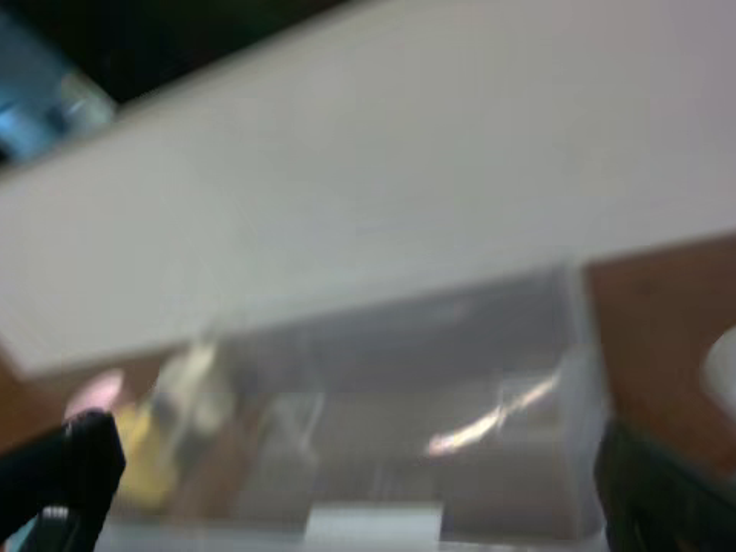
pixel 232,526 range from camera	0.473 m.
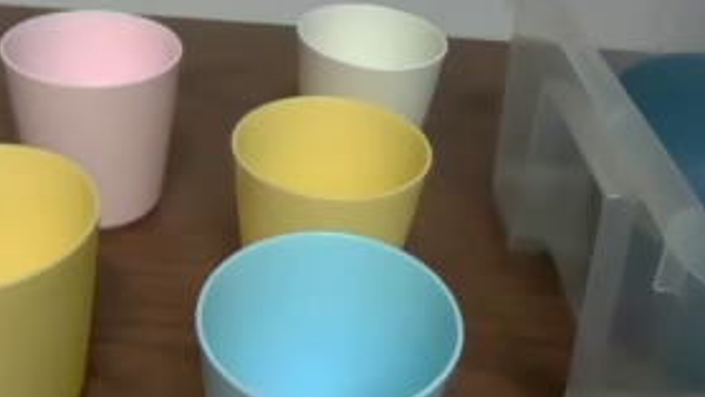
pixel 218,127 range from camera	0.479 m.
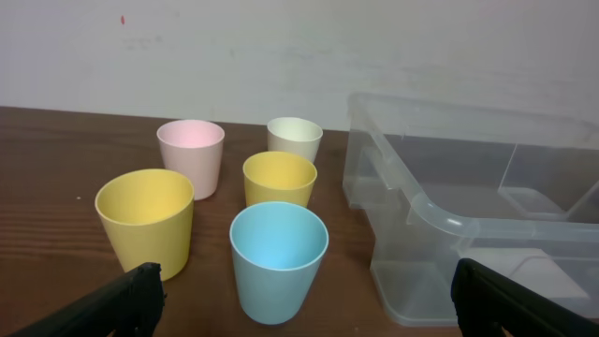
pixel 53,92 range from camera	0.532 m.
